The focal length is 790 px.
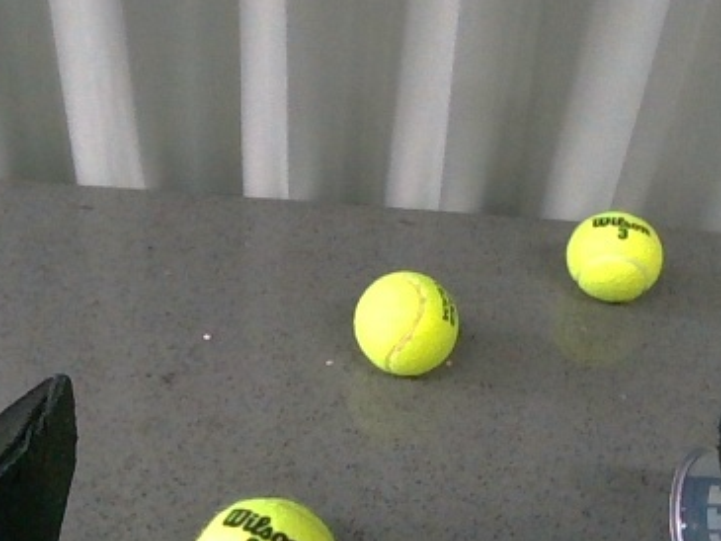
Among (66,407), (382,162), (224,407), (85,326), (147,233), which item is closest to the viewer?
(66,407)

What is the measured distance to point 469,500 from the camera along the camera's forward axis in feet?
1.433

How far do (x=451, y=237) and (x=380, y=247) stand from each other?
6.8 cm

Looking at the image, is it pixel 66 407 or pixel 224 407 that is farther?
pixel 224 407

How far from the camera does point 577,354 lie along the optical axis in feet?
1.825

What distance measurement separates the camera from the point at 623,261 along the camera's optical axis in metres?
0.580

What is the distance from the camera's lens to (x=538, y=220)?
2.366ft

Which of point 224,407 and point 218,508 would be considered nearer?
point 218,508

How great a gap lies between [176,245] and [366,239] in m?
0.157

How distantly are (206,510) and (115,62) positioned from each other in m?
0.394

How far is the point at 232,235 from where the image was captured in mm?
652

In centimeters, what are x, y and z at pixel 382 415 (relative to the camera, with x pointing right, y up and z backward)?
(1.3, -8.9, -48.7)

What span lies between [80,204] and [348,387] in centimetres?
32.1

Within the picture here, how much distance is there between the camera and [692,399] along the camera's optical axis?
1.728 ft

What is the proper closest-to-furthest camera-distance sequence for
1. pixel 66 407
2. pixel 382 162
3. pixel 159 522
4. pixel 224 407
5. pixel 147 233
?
1. pixel 66 407
2. pixel 159 522
3. pixel 224 407
4. pixel 147 233
5. pixel 382 162

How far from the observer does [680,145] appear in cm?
69.1

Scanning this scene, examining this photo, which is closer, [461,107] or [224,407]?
[224,407]

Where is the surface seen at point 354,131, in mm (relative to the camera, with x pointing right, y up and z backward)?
(-6, 123, -693)

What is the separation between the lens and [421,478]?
447 mm

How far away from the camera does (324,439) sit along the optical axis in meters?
0.465

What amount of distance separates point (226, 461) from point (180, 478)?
0.027 m

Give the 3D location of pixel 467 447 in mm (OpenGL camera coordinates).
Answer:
(62, -104, -472)

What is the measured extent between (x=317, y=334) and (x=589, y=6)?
33.8 centimetres
